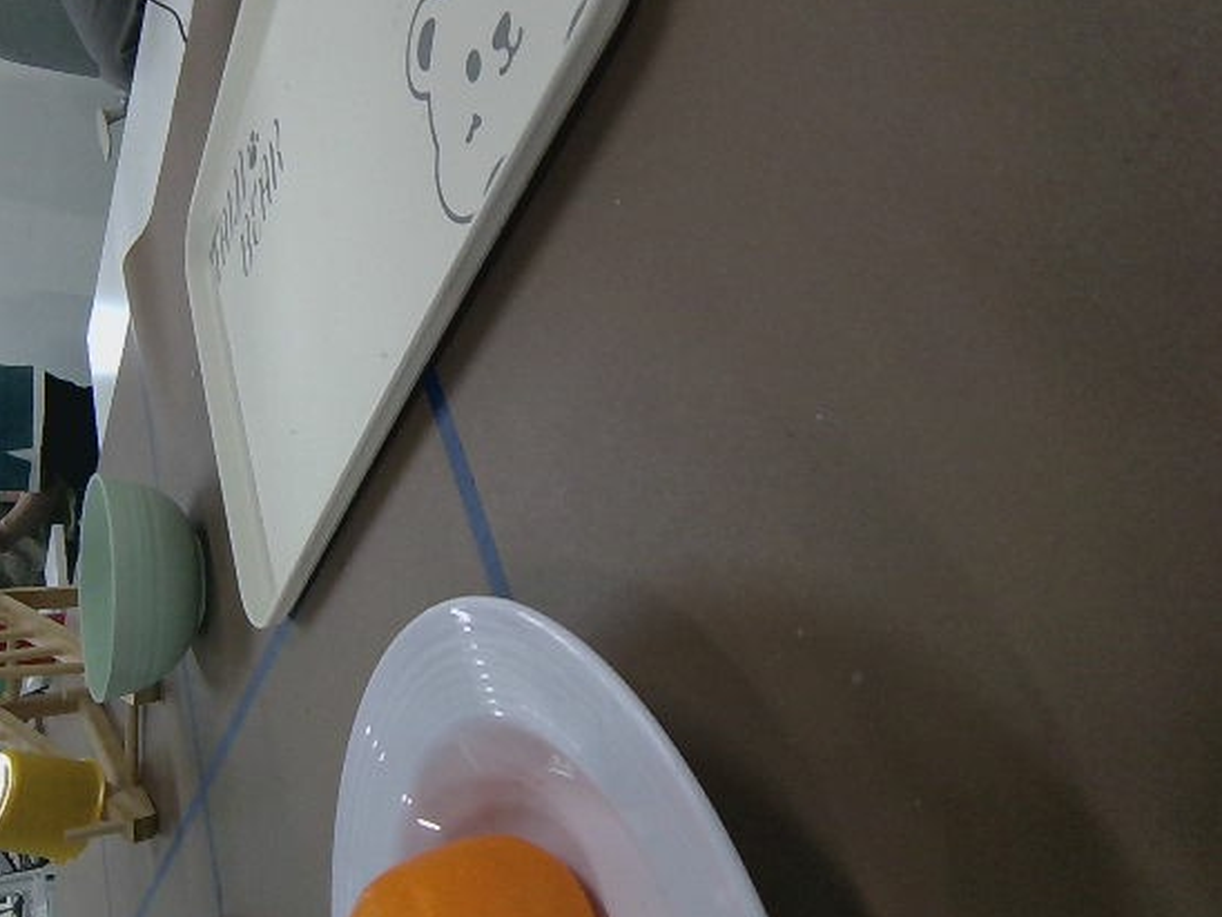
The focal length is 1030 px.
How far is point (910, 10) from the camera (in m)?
0.184
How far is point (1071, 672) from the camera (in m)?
0.158
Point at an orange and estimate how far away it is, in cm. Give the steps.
Pixel: (493, 904)
Edge pixels: (357, 903), (589, 903)
Size in the image = 589 - 357 = 232 px
Actual size: about 5.7 cm
Distance = focal length * actual size / size in the image = 1030 * 5.7 / 232 = 25.3 cm
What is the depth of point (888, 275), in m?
0.187
